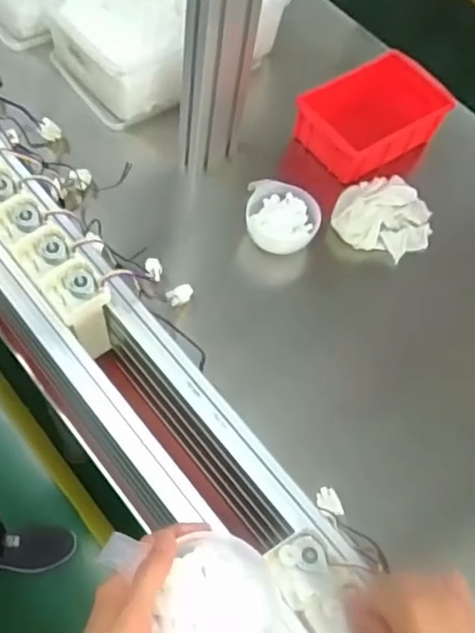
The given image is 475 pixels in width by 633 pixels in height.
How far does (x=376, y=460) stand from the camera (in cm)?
124.2

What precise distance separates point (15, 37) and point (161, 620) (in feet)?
3.05

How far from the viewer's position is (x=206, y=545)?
1.330 ft

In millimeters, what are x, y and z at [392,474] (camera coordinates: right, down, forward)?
(321, 336, 1210)

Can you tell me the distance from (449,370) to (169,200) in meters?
1.02

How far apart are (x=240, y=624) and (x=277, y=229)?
53.3 centimetres

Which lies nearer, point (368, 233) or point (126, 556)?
point (126, 556)

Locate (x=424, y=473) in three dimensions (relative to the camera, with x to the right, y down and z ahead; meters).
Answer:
(0.371, 0.320, 1.163)

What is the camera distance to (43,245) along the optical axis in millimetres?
585

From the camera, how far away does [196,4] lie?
68.8 centimetres

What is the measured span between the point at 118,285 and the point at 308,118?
460 mm

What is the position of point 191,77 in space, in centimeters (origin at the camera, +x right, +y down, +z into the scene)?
(-6.0, -28.7, 75.9)

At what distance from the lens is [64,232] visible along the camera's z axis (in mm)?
592

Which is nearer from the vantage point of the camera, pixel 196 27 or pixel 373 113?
pixel 196 27

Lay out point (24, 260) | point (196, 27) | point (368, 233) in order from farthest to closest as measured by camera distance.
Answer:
point (368, 233) → point (196, 27) → point (24, 260)

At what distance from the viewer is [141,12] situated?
89.5cm

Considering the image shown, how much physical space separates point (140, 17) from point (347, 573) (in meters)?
0.80

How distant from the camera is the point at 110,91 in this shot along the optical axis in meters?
0.85

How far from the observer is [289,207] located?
81.6 centimetres

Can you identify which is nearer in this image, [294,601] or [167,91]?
[294,601]

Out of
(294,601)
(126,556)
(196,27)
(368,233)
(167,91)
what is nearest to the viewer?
(126,556)

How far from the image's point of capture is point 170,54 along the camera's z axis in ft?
2.82

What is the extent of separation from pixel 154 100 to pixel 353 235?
0.35 metres
